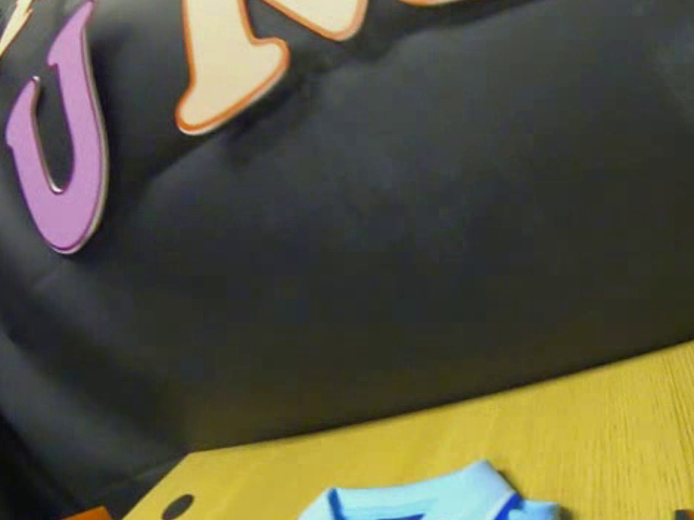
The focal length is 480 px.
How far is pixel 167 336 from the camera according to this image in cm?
48.6

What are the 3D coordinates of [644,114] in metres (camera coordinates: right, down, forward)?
(0.186, -0.122, 0.259)

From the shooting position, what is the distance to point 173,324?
18.79 inches

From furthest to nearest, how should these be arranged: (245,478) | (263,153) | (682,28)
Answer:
(245,478) → (263,153) → (682,28)

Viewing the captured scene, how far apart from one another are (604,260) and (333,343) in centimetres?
24.1

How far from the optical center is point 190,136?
406mm

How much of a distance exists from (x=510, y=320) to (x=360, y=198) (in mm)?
159

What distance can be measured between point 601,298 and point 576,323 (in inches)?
1.21

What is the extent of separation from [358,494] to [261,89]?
366 millimetres

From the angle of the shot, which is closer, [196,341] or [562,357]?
[562,357]

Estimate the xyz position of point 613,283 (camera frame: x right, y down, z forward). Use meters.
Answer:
(0.192, 0.017, 0.302)

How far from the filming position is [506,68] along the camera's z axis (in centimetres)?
29.2

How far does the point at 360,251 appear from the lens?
37.4 cm

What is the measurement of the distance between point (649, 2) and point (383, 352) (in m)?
0.377

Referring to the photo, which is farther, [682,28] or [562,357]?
[562,357]

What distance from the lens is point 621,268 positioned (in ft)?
0.971

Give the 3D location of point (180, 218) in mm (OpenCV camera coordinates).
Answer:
(-166, -48, 432)

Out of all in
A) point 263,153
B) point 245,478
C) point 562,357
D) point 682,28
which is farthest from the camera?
point 245,478

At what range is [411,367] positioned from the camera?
0.393m

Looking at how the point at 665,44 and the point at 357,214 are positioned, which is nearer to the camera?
the point at 665,44

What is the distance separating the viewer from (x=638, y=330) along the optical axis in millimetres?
304

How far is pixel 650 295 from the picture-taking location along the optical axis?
0.293 meters

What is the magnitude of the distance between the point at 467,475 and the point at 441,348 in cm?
13.1
